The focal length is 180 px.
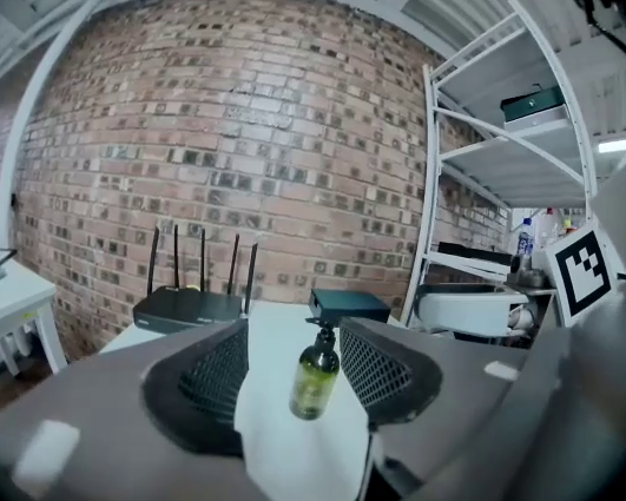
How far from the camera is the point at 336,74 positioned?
535 millimetres

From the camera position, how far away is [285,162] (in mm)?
553

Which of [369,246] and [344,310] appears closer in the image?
[344,310]

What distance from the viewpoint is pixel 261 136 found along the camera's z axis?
51.6 centimetres

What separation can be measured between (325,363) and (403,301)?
2.254 feet

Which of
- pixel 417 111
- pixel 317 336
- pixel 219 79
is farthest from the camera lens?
pixel 417 111

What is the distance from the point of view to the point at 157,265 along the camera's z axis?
494mm

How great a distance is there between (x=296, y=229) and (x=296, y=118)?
40.2 cm

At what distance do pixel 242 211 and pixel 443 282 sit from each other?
976 millimetres

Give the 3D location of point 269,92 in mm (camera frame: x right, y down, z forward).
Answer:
(-150, -571, 491)

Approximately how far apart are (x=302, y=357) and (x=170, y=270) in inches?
22.09

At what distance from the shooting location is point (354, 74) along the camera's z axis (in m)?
0.552

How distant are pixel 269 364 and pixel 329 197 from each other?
1.730 feet

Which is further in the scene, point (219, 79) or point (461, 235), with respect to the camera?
point (461, 235)

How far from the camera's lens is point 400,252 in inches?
28.33

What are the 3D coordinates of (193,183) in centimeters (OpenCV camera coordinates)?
(-39.1, -21.8, 48.7)

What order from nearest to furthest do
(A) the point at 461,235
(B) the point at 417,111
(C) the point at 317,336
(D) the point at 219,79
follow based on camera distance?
(C) the point at 317,336, (D) the point at 219,79, (B) the point at 417,111, (A) the point at 461,235

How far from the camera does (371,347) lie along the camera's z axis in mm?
74

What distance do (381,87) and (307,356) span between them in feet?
3.248

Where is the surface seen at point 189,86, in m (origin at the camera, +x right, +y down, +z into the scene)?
(-0.450, -0.601, 0.408)

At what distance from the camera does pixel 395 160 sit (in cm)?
65.6

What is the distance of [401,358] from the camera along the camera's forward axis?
57 mm

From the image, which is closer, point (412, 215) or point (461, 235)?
point (412, 215)
